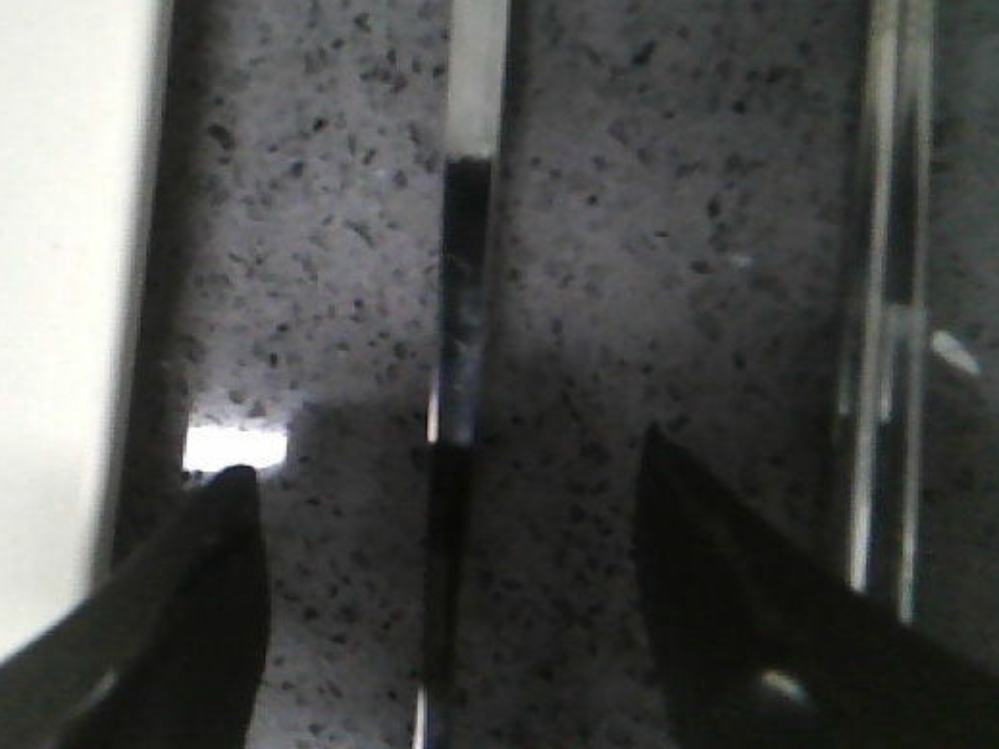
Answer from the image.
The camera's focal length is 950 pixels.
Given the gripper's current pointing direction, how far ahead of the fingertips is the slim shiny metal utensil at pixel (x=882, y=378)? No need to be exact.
2 centimetres
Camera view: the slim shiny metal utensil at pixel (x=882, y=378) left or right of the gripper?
right
